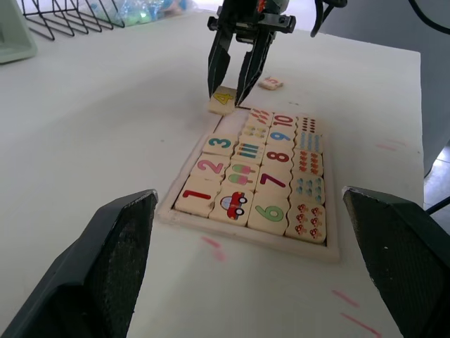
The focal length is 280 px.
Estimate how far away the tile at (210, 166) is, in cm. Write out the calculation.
True size ≈ 2.6 cm
Endpoints: (196, 163), (225, 170)
Apparent size = √((225 - 196)² + (170 - 163)²) = 30 px
Depth = focal length × true size / apparent size = 280 × 2.6 / 30 = 24.3 cm
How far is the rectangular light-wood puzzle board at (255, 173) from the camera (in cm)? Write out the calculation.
True size ≈ 12.9 cm
Endpoints: (188, 157), (333, 193)
Apparent size = √((333 - 188)² + (193 - 157)²) = 149 px
Depth = focal length × true size / apparent size = 280 × 12.9 / 149 = 24.2 cm
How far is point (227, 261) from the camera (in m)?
0.178
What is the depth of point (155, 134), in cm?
28.1
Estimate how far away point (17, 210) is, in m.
0.193
